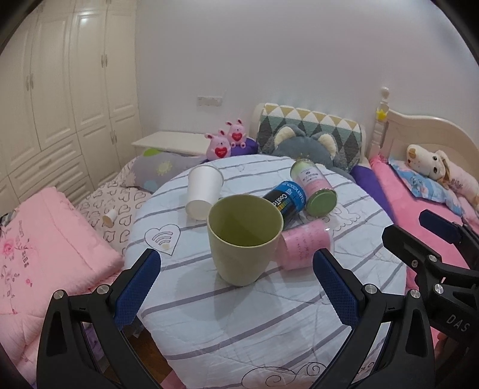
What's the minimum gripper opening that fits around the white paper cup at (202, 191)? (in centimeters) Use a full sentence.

The width across the white paper cup at (202, 191) works out to 6.0 centimeters.

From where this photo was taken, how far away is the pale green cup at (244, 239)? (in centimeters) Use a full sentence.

The pale green cup at (244, 239) sits 24.2 centimeters from the camera.

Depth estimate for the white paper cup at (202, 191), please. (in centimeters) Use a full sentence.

Seen from the camera, the white paper cup at (202, 191) lies at a depth of 30.3 centimeters.

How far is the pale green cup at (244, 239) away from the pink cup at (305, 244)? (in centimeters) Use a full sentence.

The Euclidean distance from the pale green cup at (244, 239) to the pink cup at (305, 244) measures 8.0 centimeters.

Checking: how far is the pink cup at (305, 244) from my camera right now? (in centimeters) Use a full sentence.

Measured from the camera, the pink cup at (305, 244) is 21.7 centimeters away.

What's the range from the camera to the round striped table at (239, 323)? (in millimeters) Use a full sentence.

The round striped table at (239, 323) lies at roughly 175 millimeters from the camera.

